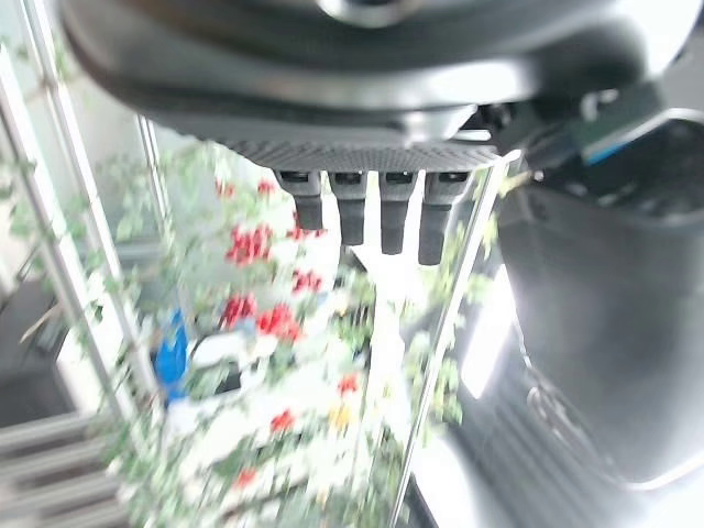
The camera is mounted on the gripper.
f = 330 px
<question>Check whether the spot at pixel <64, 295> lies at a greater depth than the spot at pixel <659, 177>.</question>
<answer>Yes</answer>
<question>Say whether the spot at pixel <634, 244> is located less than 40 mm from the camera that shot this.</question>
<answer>No</answer>
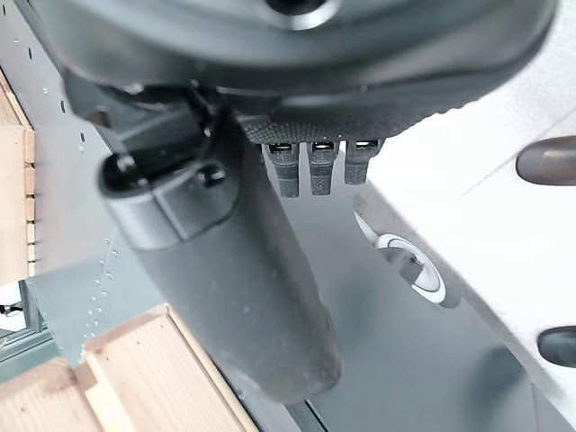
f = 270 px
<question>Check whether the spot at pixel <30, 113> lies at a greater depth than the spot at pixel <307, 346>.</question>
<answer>Yes</answer>
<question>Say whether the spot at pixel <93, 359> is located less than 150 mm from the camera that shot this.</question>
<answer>No</answer>
